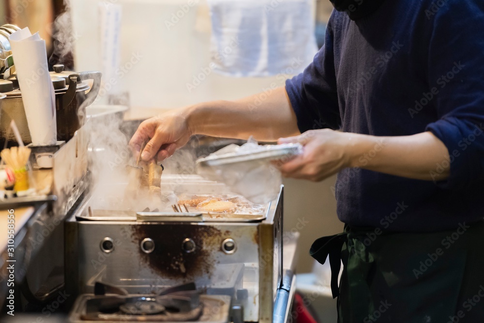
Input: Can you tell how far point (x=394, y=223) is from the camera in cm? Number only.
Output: 195
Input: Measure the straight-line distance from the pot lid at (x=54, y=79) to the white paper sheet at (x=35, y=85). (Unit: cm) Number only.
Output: 15
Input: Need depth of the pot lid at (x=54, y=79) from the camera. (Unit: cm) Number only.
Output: 200
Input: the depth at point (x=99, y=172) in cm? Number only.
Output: 219
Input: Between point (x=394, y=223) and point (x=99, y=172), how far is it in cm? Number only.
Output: 87
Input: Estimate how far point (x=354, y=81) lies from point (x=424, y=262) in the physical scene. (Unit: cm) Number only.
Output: 53
